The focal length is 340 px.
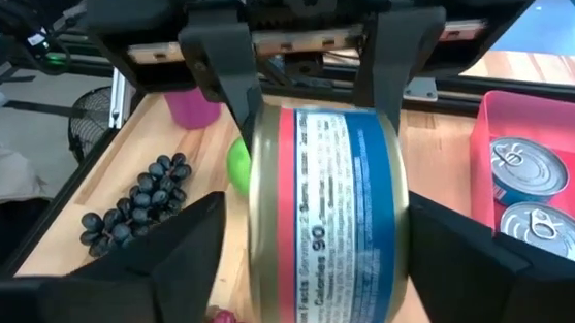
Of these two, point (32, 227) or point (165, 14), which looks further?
point (32, 227)

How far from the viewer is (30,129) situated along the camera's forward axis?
165.6cm

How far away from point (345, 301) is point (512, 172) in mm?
369

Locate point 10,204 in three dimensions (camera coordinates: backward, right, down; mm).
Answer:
(-660, -553, 87)

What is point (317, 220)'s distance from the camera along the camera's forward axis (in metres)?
0.09

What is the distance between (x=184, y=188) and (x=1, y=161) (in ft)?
1.81

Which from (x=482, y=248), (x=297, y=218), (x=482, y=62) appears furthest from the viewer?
(x=482, y=62)

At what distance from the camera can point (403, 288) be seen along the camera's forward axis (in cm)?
9.7

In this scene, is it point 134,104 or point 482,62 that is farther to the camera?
point 482,62

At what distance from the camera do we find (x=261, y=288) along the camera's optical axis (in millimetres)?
94

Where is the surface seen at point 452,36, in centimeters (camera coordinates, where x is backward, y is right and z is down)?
(-15.8, 7.9, -5.9)

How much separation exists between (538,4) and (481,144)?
292.5 centimetres

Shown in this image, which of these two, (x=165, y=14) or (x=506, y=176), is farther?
(x=506, y=176)

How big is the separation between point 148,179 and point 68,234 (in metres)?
0.11

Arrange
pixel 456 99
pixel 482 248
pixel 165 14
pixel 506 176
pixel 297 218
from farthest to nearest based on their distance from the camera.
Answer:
1. pixel 456 99
2. pixel 506 176
3. pixel 165 14
4. pixel 297 218
5. pixel 482 248

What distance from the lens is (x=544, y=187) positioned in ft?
1.19

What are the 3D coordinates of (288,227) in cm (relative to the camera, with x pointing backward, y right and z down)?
(-9.1, 0.0, 1.8)

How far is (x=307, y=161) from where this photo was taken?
0.10 m

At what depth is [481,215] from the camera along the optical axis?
33.9cm

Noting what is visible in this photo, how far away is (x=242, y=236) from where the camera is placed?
37.2 cm

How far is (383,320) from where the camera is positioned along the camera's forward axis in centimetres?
10.2

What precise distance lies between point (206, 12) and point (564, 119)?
0.47m
